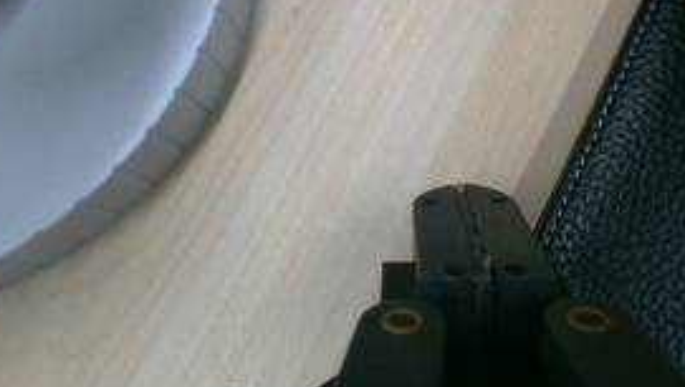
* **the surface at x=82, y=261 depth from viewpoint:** 13.7 cm
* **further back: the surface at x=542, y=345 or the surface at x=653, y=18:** The surface at x=653, y=18
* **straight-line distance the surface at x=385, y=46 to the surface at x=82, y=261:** 8.8 cm
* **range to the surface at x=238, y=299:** 12.9 cm
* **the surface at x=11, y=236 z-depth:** 12.7 cm
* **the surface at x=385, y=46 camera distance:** 13.6 cm
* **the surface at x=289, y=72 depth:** 13.8 cm
